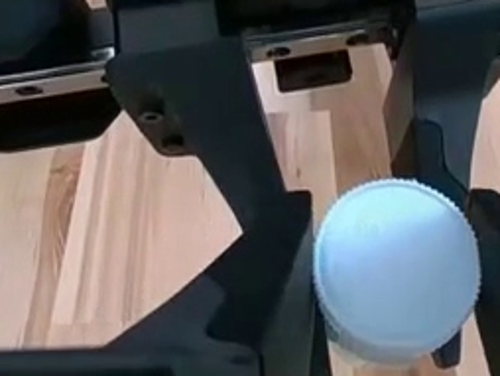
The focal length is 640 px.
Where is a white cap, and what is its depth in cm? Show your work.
Position in the image: (396, 272)
Edge pixels: (396, 180), (396, 365)
Apparent size = 365 − 180 = 185 px
Physical size ≈ 2.6 cm
Depth = focal length × physical size / apparent size = 640 × 2.6 / 185 = 9.0 cm
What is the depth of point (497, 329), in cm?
8.6
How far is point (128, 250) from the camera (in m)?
0.297
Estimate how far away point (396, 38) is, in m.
0.145
